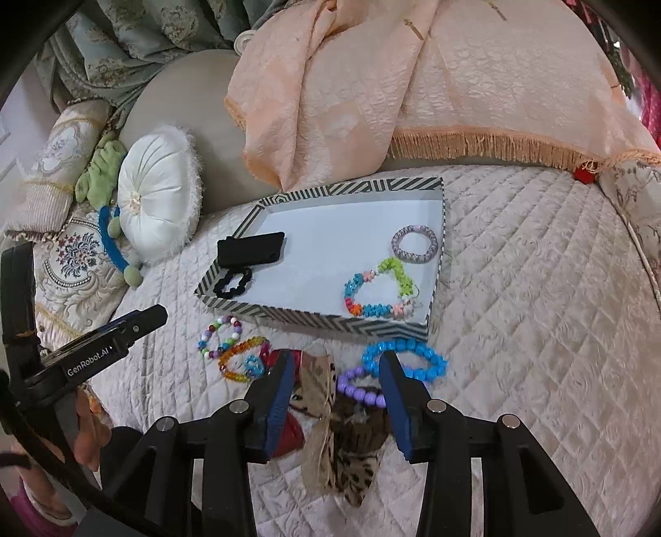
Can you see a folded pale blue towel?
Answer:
No.
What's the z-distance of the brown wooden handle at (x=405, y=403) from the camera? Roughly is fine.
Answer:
I don't see a brown wooden handle.
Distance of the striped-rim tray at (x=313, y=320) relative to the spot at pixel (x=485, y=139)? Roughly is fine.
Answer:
Close to 394 mm.
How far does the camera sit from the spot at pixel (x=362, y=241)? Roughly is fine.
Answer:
Estimated at 329 mm.
